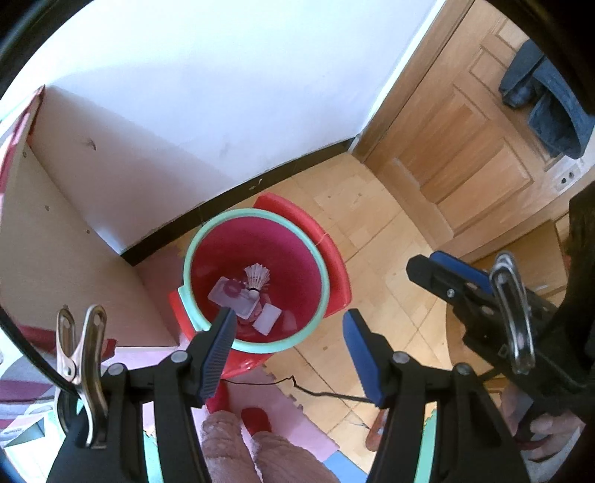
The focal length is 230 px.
Estimate the distance that separates the point at (408,379) and the point at (309,197). Answer in cm. -> About 108.6 centimeters.
Nearer to camera: the point at (139,228), or the point at (408,154)? -> The point at (139,228).
Is the gap between the camera and the point at (408,379) smaller than 10 centimeters? -> Yep.
Which is closer to where the photo was taken from, the point at (323,208) or the point at (145,335)? -> The point at (145,335).
